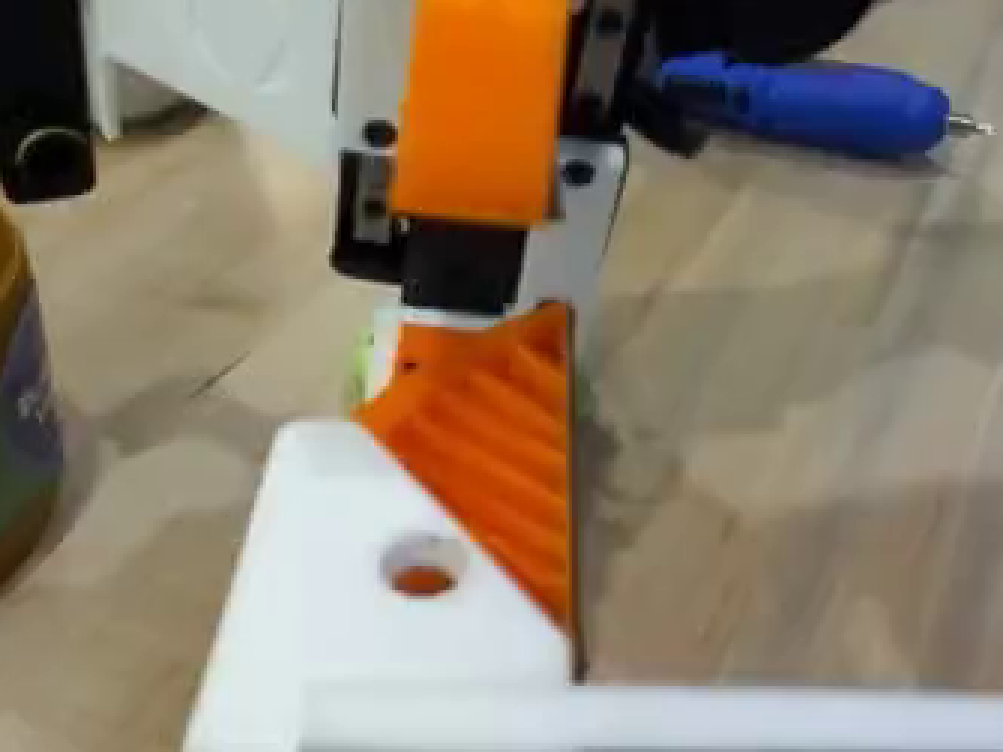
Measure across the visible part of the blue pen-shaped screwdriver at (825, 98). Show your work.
True span ≈ 4.3 cm
Opposite edges: (821, 147), (829, 63)
Span in pixels = √((829 - 821)² + (147 - 63)²) = 84 px
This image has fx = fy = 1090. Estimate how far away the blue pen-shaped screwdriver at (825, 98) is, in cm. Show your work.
Distance = focal length · true span / span in pixels = 1090 · 4.3 / 84 = 55.8 cm
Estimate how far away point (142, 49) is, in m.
0.29
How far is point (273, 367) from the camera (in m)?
0.45
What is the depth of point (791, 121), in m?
0.58
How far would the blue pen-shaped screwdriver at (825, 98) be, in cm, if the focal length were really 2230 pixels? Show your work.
Distance = focal length · true span / span in pixels = 2230 · 4.3 / 84 = 114.2 cm
